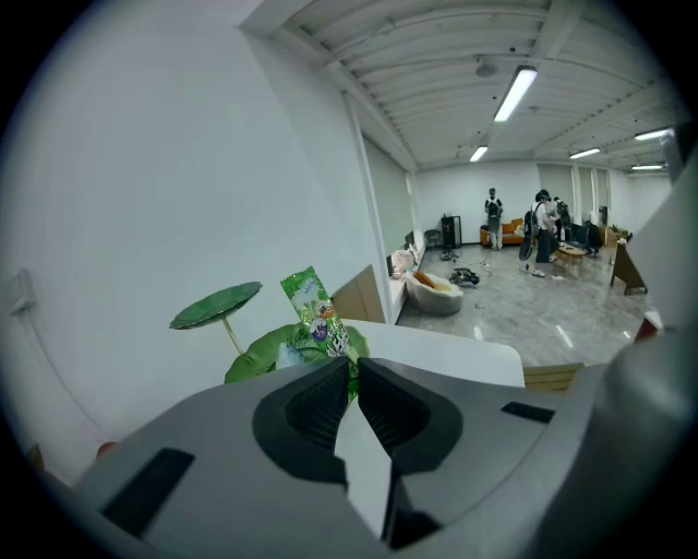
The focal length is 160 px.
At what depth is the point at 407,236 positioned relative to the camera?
11.829ft

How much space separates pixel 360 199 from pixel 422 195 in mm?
4295

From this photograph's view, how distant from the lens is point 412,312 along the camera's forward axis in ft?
7.395

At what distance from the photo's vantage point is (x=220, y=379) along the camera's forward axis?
0.404 meters

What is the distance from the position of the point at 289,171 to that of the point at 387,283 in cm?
134.6

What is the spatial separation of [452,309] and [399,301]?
2.353 ft

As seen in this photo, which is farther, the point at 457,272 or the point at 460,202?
the point at 460,202

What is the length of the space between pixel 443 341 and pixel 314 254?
68.2cm

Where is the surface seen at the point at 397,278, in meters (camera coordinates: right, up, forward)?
(0.732, -0.038, 2.570)

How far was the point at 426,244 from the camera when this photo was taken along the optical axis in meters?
5.054

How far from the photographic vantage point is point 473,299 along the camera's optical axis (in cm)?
210.4

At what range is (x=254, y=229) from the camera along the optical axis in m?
0.552

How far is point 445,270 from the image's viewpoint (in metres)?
3.312

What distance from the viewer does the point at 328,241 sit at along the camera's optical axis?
0.932 metres

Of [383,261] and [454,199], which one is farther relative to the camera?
[454,199]

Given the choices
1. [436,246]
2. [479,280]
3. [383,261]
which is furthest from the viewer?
[436,246]

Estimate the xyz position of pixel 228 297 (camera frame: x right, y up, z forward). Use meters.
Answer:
(-0.255, -0.043, 0.293)

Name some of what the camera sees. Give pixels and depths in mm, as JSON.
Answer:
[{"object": "green snack packet", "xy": [315, 316], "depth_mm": 120}]
